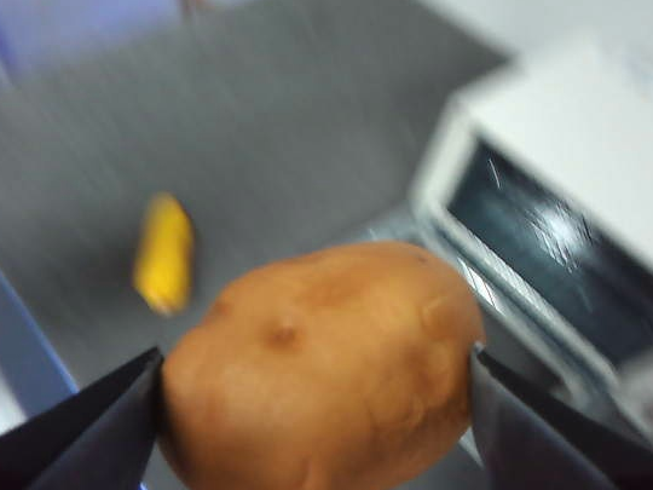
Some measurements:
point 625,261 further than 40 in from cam nope
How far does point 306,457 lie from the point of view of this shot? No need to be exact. approximately 10 cm
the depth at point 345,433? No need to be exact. approximately 10 cm
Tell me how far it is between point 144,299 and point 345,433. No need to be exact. approximately 51 cm
